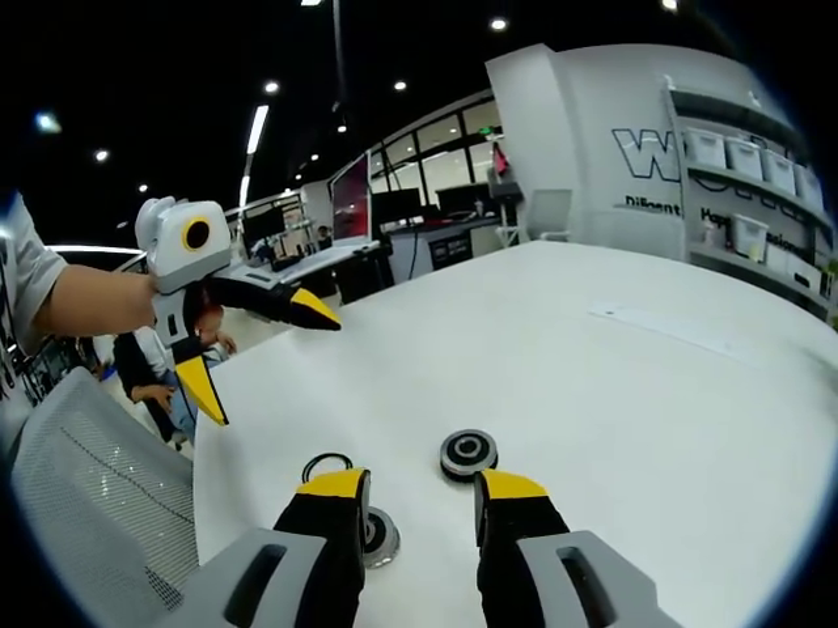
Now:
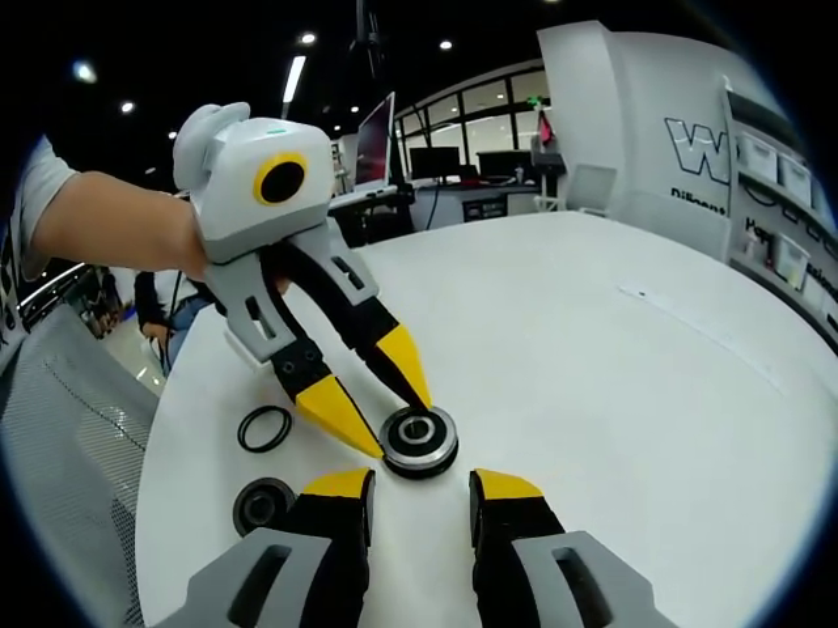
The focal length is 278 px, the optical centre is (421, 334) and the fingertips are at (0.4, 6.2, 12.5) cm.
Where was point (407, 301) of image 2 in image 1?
[399, 347]
